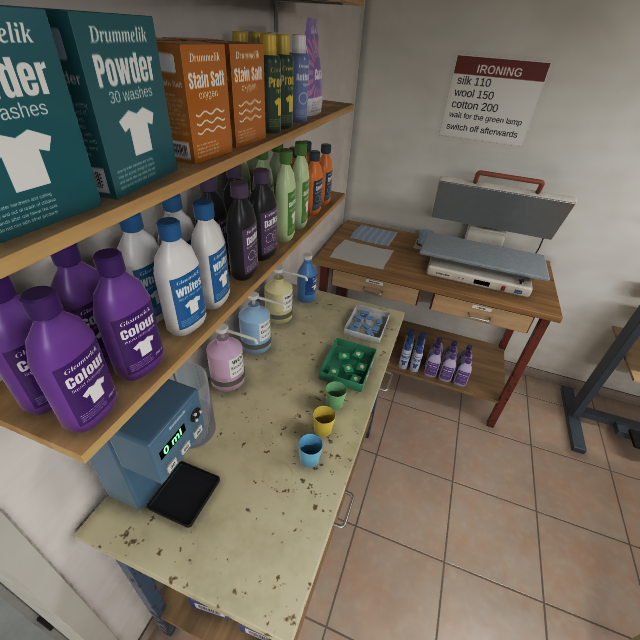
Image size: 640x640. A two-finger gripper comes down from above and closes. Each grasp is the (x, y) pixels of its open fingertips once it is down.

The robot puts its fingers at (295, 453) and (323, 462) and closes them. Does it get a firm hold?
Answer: Yes

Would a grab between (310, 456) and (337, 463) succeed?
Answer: No

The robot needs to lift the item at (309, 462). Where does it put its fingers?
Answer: [[295, 454], [322, 462]]

